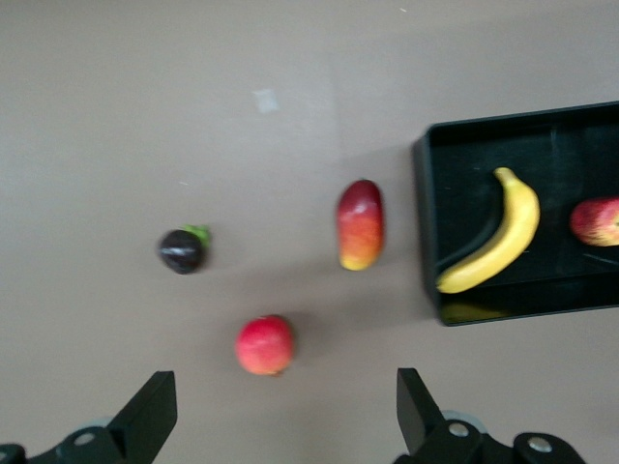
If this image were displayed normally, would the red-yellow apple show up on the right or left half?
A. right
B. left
A. right
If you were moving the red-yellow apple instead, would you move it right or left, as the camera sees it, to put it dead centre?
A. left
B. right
A. left
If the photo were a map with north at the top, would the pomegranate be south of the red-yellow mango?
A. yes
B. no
A. yes
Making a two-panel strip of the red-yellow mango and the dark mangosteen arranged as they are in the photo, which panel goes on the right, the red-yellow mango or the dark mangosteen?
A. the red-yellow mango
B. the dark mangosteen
A. the red-yellow mango
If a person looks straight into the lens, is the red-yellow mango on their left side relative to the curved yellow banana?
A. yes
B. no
B. no
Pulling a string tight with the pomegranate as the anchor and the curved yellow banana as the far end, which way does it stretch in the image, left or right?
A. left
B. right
B. right
